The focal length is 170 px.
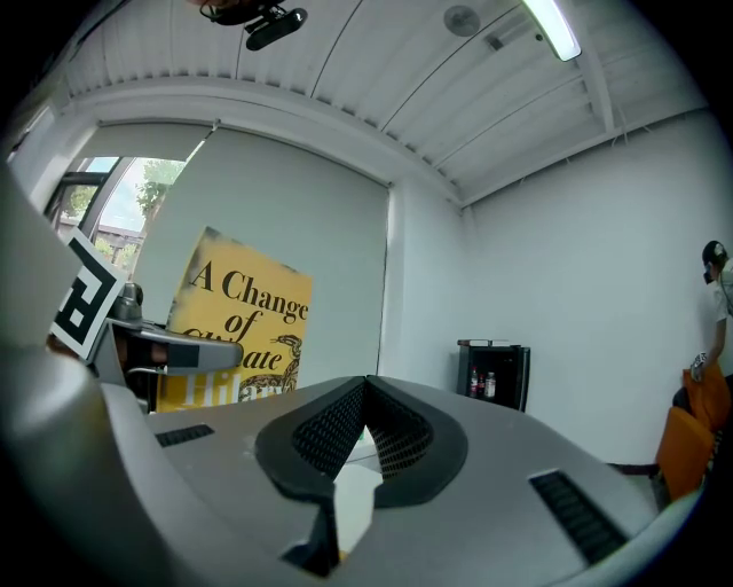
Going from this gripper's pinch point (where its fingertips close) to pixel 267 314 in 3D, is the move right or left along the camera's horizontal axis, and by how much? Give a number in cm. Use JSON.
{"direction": "left", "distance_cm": 10.9}

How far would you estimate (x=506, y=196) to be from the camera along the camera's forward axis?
1480 mm

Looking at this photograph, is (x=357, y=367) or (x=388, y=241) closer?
(x=357, y=367)

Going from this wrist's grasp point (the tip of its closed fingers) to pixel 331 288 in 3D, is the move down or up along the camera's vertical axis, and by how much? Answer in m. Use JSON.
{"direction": "up", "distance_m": 0.080}

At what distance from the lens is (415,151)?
4.993 ft

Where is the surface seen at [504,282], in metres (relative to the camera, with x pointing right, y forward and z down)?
(1.383, 1.441, -0.096)

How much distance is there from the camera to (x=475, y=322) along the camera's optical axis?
1.62 meters

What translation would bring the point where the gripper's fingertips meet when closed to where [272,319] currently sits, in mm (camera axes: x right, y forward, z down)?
(-105, 86, -20)

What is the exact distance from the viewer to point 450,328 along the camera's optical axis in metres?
1.45

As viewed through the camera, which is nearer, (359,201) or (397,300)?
(397,300)

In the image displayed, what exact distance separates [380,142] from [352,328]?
1649 mm

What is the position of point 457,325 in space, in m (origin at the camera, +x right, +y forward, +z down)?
(0.877, 1.508, 0.311)

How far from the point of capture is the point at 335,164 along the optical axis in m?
1.38

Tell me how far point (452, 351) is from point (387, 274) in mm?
911

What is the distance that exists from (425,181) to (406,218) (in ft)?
2.35

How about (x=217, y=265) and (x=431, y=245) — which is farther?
(x=431, y=245)

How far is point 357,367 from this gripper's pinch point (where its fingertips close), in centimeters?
118.4

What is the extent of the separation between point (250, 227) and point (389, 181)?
142.9cm

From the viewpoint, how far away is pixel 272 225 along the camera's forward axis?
1044 millimetres

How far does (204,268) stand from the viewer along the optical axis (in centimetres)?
14.1

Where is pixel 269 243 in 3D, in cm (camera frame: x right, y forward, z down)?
(-62.1, 102.3, -31.7)

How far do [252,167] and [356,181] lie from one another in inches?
35.82

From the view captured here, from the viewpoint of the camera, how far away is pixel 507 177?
134.8cm

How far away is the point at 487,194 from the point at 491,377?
1.96 metres

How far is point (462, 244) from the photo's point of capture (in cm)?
180.2

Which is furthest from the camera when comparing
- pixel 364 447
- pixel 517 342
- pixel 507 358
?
pixel 517 342

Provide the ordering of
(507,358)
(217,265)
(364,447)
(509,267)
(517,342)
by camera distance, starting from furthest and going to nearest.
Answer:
1. (509,267)
2. (517,342)
3. (507,358)
4. (364,447)
5. (217,265)
